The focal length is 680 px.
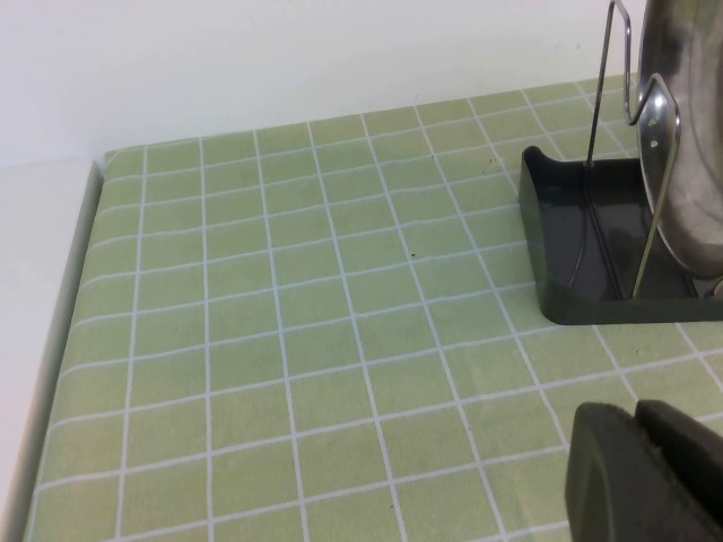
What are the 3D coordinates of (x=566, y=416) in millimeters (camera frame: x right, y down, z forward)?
(118, 77, 387)

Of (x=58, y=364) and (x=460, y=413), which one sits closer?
(x=460, y=413)

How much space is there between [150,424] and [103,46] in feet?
1.06

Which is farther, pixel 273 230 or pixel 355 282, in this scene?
pixel 273 230

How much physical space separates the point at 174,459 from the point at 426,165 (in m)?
0.31

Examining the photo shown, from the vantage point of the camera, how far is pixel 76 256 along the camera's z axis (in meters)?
0.53

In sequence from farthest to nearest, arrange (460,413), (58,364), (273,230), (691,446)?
(273,230)
(58,364)
(460,413)
(691,446)

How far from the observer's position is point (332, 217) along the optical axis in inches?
20.85

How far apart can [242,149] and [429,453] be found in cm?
34.2

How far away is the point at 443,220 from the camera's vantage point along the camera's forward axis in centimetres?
51.5

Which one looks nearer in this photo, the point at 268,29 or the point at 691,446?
the point at 691,446

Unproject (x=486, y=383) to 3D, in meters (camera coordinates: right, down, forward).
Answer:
(0.077, 0.062, 0.407)

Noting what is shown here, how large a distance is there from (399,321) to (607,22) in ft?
1.04

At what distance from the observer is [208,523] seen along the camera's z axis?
1.190 ft

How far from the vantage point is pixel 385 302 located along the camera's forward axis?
461 millimetres

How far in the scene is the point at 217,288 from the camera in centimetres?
48.7

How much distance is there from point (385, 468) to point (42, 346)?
25.3 centimetres

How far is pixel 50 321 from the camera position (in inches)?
18.97

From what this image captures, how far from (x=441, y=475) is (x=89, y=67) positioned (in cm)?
43.6

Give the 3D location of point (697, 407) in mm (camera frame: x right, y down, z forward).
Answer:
(190, 71, 383)

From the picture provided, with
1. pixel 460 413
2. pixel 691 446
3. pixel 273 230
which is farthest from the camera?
pixel 273 230

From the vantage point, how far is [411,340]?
1.432ft

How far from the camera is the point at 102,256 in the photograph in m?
0.52
